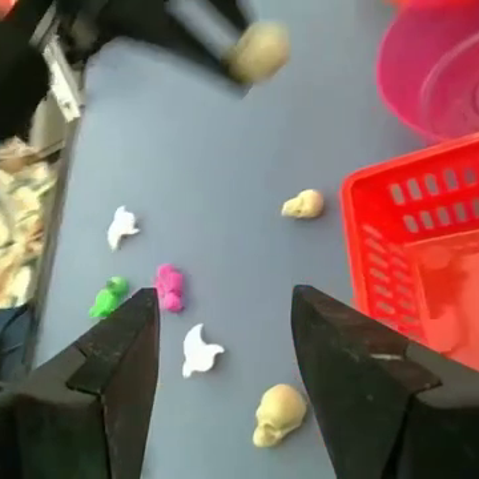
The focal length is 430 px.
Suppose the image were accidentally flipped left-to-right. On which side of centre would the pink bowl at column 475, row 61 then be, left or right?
Left.

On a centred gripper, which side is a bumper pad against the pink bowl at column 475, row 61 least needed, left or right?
Left.

